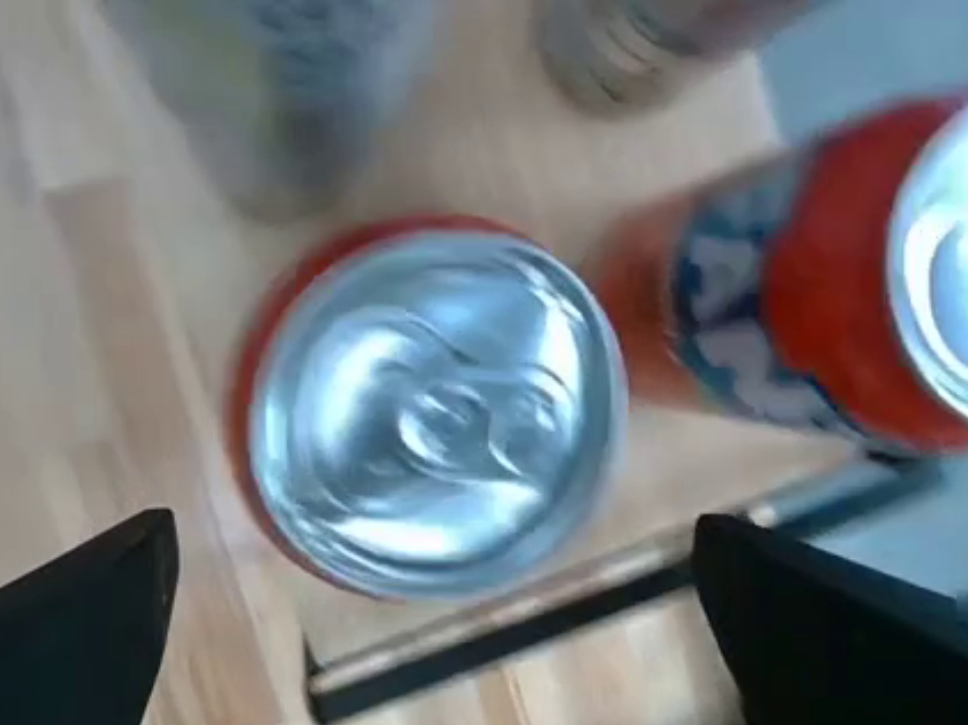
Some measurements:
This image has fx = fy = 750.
<question>by how far is the silver can seen at (280, 72) above or below the gripper axis in the wrist cam image
(in cm)</question>
<answer>6.3 cm up.</answer>
<question>by how far is the carried can seen at (852, 294) above or below the gripper axis in the wrist cam image
(in cm)</question>
<answer>3.1 cm up.</answer>
<question>How far left/right must the TCP travel to sit in line with the carried can seen at (852, 294)? (in cm)</question>
<answer>6.7 cm right.</answer>
<question>How far does the hand have to reach forward to get level with the carried can seen at (852, 294)? (in cm)</question>
<answer>2.5 cm.</answer>
<question>How far do the fingertips need to slide left or right to match up with the silver can seen at (280, 72)? (in cm)</question>
<answer>2.4 cm left.</answer>
